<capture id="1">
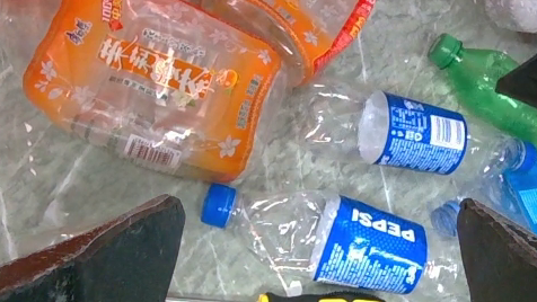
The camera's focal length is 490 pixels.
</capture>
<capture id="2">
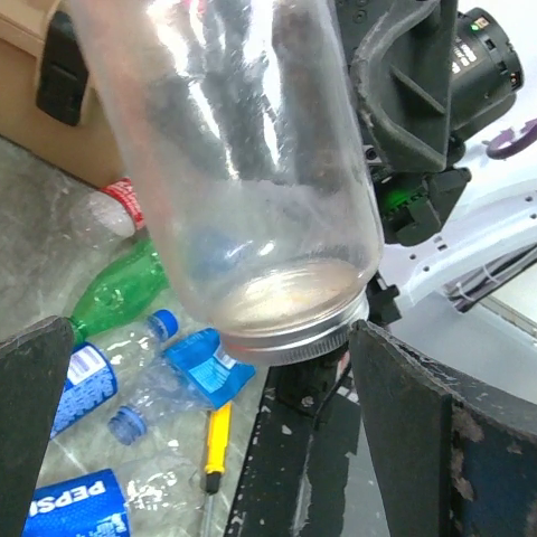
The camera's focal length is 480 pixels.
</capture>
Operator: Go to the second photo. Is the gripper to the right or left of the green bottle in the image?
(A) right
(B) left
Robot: (A)
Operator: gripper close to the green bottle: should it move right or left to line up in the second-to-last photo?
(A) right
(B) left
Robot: (A)
